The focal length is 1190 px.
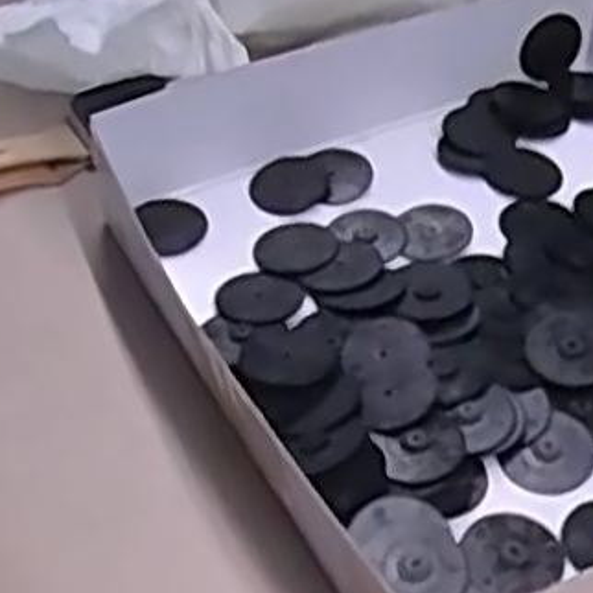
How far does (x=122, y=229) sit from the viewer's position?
40.2cm

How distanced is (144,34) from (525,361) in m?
0.170

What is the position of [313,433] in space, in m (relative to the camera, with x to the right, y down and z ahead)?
(0.005, 0.037, 0.326)

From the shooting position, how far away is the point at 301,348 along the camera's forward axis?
0.355 m

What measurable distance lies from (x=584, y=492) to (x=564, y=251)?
92mm

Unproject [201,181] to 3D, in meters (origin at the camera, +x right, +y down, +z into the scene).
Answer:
(-0.032, -0.039, 0.409)

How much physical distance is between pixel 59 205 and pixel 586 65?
20.6 centimetres

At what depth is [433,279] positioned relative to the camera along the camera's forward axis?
37.6 centimetres

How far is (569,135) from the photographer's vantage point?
432mm

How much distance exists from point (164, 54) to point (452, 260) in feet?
0.403

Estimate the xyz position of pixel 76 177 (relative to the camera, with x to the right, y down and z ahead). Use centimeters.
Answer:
(-7.5, -4.1, 41.7)

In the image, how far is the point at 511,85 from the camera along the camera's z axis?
1.460 feet

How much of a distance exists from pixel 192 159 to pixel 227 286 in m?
0.052

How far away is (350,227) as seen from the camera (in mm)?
400

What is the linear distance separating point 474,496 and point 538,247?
102mm

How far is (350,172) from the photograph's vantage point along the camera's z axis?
0.412m

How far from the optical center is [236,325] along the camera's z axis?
36.9cm

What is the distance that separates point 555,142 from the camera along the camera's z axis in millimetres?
429
